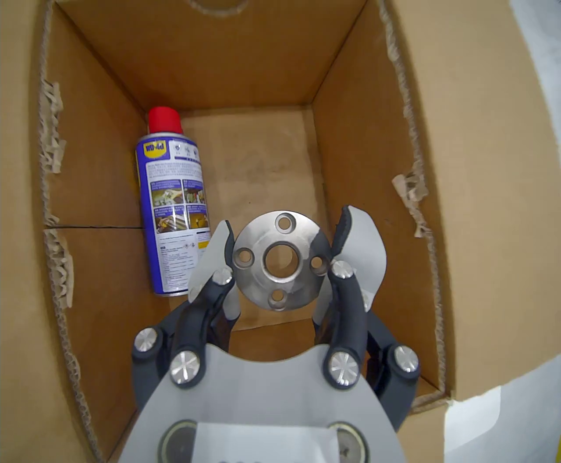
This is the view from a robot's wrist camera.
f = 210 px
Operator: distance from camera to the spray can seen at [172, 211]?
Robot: 19.6 cm
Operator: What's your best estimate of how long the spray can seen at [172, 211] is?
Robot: 19.1 cm
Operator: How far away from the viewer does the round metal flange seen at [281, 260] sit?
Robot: 27.0 cm
